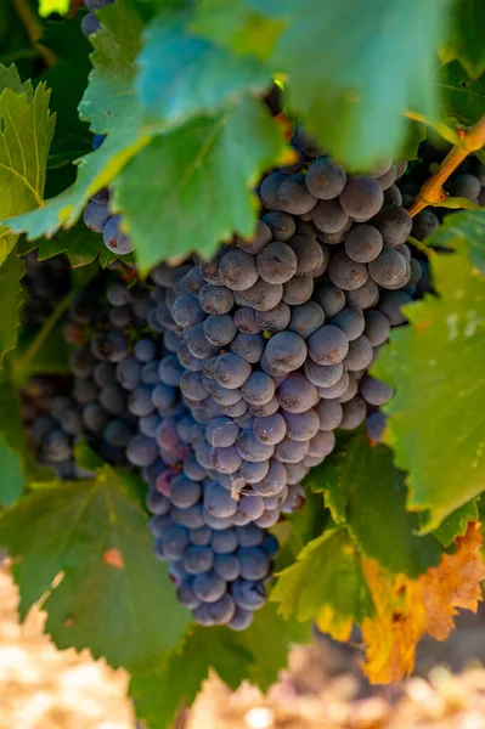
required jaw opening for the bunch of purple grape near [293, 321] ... 8.9 centimeters
